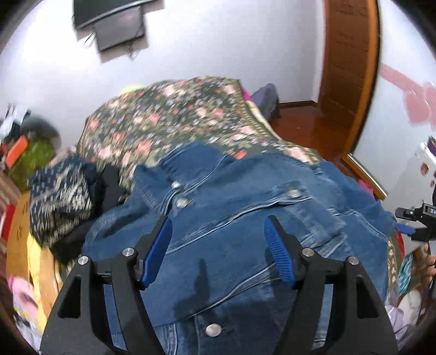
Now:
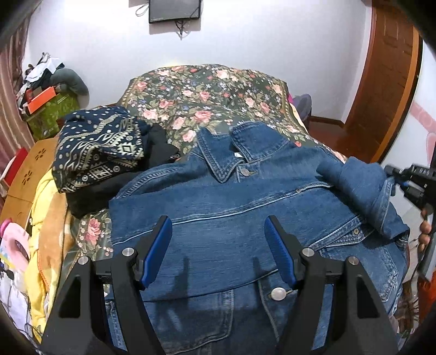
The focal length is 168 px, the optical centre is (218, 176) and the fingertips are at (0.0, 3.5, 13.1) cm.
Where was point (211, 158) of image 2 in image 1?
[147, 195]
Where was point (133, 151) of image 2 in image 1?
[83, 205]
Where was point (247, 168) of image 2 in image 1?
[184, 197]
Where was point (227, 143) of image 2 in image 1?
[163, 174]
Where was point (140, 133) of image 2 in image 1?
[88, 183]
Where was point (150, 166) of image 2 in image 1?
[103, 212]
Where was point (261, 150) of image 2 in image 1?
[197, 174]
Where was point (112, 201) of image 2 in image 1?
[83, 248]
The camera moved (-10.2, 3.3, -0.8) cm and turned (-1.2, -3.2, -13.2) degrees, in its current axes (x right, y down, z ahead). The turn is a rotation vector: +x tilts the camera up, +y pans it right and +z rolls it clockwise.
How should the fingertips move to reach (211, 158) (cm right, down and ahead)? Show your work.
Same point in image 1: (147, 195)
Lens distortion: too large to triangulate
Depth ≈ 29.5 cm
Right of the camera = (x - centre x) × depth / focal length = (211 - 218) × 29.5 / 168 = -1.2 cm
Down from the camera = (y - centre y) × depth / focal length = (158 - 176) × 29.5 / 168 = -3.2 cm
From the fingertips = (right, down, depth) - fingertips = (-1.2, -3.2, 29.5) - (0.0, 3.5, 13.1) = (-1.2, -6.7, 16.4) cm
Between the fingers? no
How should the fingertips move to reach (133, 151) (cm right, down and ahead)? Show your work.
Same point in image 1: (83, 205)
Lens distortion: too large to triangulate
Depth ≈ 27.0 cm
Right of the camera ≈ -15.1 cm
Down from the camera ≈ -4.3 cm
From the fingertips = (right, down, depth) - fingertips = (-15.1, -4.3, 27.0) - (0.0, 3.5, 13.1) = (-15.1, -7.8, 13.9) cm
Between the fingers? no
